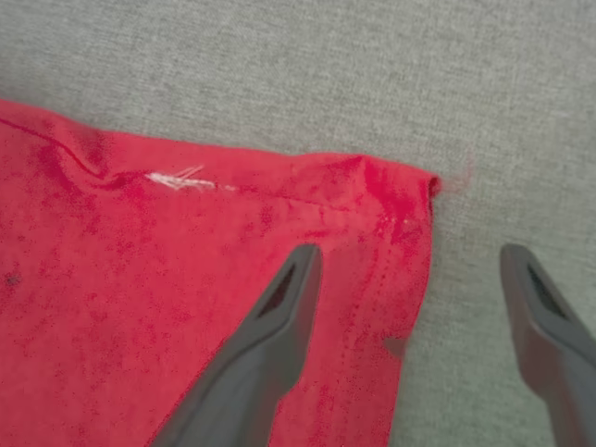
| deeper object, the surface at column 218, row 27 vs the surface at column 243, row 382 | surface at column 218, row 27 |
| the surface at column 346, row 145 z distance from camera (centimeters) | 15 |
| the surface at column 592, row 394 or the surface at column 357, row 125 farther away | surface at column 357, row 125 |
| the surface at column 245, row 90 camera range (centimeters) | 16 |
